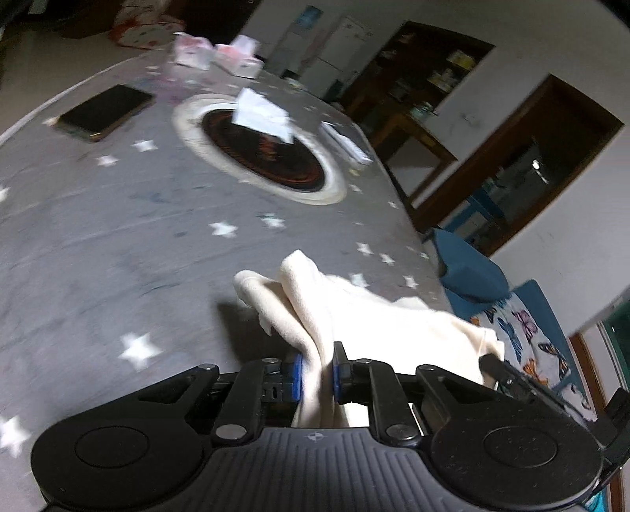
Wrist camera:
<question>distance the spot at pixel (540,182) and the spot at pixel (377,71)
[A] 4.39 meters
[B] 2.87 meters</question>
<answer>[B]</answer>
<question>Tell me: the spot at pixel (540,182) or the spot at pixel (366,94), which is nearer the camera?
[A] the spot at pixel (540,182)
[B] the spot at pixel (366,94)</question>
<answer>[B]</answer>
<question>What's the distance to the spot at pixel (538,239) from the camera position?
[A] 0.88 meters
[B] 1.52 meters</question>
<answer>[B]</answer>
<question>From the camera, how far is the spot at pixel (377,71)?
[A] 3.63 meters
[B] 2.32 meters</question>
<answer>[A]</answer>
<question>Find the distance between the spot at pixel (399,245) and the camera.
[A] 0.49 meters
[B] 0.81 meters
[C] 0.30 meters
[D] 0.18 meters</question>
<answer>[A]</answer>
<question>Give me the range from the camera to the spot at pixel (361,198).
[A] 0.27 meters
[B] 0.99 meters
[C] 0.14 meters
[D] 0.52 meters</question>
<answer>[D]</answer>
